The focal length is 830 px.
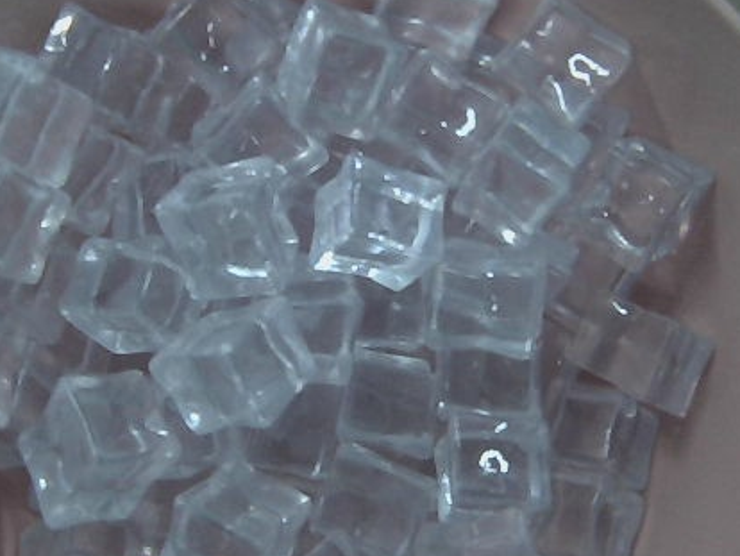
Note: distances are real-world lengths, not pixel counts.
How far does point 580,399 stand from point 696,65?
0.080 meters

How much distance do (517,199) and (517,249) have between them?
0.037 feet

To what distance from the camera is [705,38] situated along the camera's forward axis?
0.180 m

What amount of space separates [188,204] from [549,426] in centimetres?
9.8

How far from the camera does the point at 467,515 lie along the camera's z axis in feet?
0.610

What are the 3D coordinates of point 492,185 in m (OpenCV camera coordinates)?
(0.027, -0.021, 0.188)

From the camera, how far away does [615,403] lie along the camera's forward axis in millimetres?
201

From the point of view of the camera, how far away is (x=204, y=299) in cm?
17.7

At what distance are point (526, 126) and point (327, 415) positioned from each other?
79 mm

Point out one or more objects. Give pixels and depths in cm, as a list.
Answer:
- ice (302, 351): 18.0 cm

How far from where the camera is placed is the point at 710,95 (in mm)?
186

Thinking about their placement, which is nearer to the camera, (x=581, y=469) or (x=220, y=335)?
(x=220, y=335)

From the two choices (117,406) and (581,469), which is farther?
(581,469)

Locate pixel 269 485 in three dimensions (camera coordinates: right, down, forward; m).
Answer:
(-0.022, 0.045, 0.179)

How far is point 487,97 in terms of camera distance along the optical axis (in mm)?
189

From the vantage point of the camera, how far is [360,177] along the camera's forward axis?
184mm

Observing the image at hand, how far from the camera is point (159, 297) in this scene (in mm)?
175
